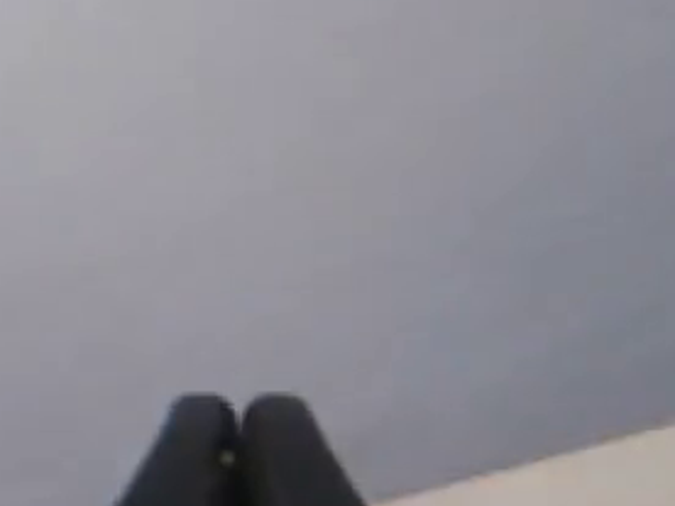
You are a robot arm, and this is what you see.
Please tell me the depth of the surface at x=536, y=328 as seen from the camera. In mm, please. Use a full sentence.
The surface at x=536, y=328 lies at roughly 665 mm from the camera.
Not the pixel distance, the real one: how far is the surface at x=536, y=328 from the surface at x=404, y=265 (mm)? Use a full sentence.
distance from the surface at x=536, y=328 to the surface at x=404, y=265 is roughly 87 mm
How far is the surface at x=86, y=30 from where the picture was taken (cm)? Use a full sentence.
Looking through the camera, the surface at x=86, y=30 is about 53.6 cm away.
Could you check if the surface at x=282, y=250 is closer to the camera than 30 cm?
No.
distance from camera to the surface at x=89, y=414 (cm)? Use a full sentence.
The surface at x=89, y=414 sits 64.2 cm from the camera.
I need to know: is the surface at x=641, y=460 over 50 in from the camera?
No.
